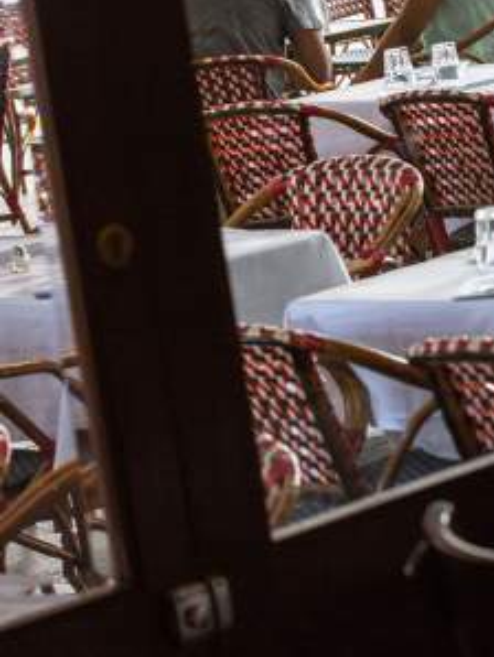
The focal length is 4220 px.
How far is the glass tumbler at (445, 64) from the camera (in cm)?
1330.7
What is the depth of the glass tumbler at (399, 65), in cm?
1347.8
